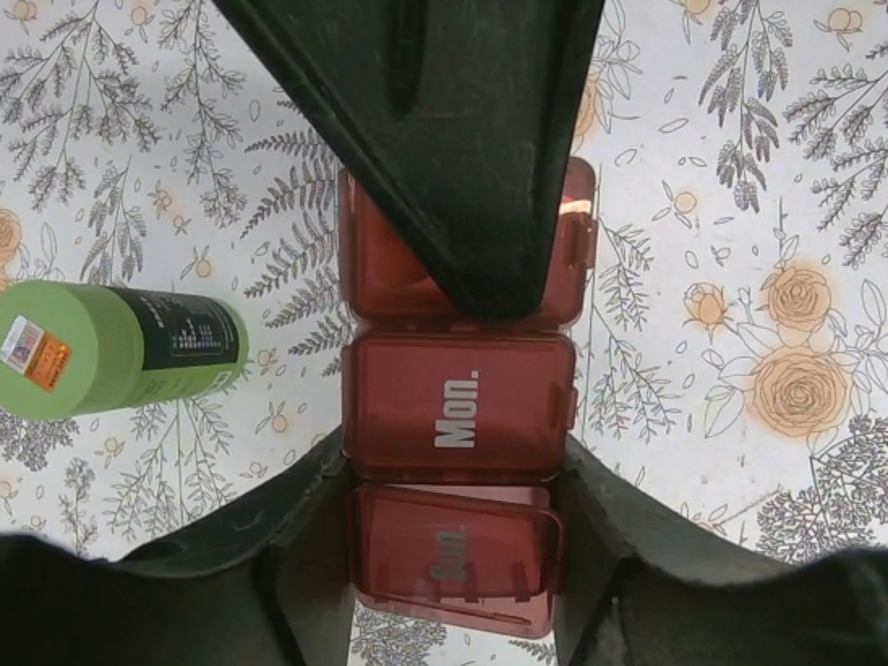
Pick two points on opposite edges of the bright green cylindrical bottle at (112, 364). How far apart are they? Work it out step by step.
Real span ~ 4.6 cm
Opposite edges: (112, 287), (112, 409)
Span in pixels = 409 - 287 = 122 px
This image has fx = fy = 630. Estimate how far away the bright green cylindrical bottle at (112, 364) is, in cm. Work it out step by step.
Distance = focal length * real span / span in pixels = 630 * 4.6 / 122 = 23.8 cm
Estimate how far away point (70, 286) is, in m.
0.220
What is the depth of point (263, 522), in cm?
8.6
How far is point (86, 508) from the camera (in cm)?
33.8
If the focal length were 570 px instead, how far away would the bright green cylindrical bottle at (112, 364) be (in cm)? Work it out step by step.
Distance = focal length * real span / span in pixels = 570 * 4.6 / 122 = 21.5 cm
